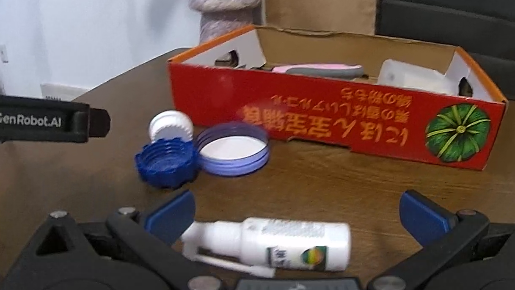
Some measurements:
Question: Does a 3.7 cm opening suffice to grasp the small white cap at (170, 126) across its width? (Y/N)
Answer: Y

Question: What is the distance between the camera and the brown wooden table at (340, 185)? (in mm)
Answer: Somewhere near 250 mm.

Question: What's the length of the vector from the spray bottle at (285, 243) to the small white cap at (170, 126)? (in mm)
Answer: It comes to 158 mm.

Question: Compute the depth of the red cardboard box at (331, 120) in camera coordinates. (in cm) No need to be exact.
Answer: I'd say 28 cm.

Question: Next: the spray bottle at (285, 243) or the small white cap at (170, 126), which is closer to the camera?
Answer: The spray bottle is the nearer one.

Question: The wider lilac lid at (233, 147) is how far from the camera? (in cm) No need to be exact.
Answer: I'd say 29 cm.

